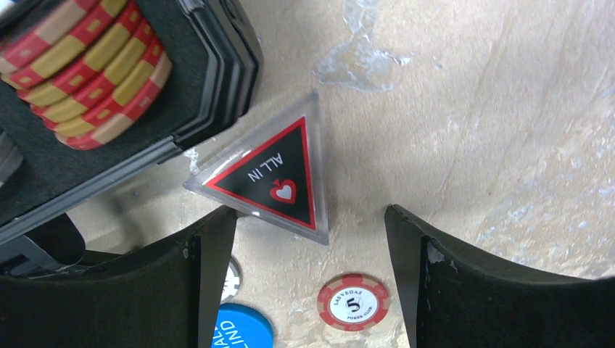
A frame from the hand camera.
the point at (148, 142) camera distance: 3 inches
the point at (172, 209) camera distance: 6 inches
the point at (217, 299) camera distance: 5 inches
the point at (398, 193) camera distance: 6 inches
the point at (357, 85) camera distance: 5 inches
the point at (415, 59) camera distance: 5 inches
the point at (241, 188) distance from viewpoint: 6 inches
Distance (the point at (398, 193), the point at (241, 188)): 3 inches
